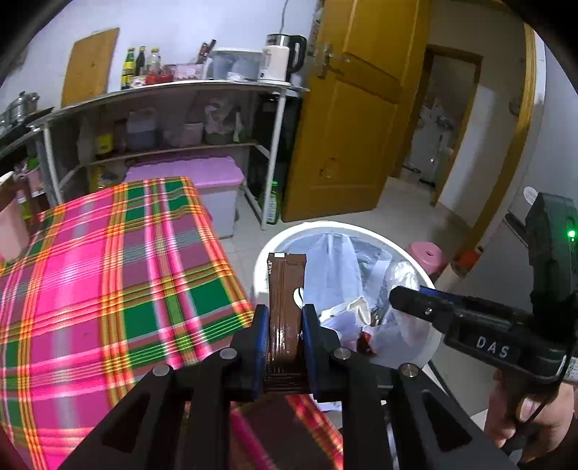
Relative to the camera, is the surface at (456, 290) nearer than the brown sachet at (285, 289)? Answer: No
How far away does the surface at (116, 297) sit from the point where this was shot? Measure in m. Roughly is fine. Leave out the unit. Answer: 0.18
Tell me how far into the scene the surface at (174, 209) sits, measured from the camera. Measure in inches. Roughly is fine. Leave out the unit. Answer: 12
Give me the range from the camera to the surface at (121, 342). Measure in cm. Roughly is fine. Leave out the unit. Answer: 15
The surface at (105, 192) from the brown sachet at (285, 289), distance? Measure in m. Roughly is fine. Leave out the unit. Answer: 0.41
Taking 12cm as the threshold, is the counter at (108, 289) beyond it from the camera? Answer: Yes
